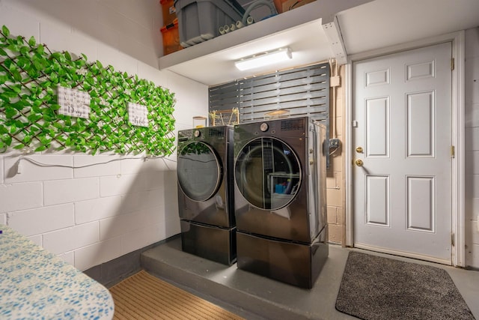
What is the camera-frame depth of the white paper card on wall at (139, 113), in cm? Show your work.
Edges: (138, 103), (138, 126)
True size across the line of sight ≈ 23.3 cm
Size in pixels = 126 - 103 = 23 px
Focal length ≈ 220 px
Depth = focal length * true size / size in pixels = 220 * 23.3 / 23 = 222.9 cm
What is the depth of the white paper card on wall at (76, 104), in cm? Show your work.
Edges: (57, 101), (90, 101)
True size across the line of sight ≈ 26.6 cm
Size in pixels = 90 - 57 = 33 px
Depth = focal length * true size / size in pixels = 220 * 26.6 / 33 = 177.3 cm
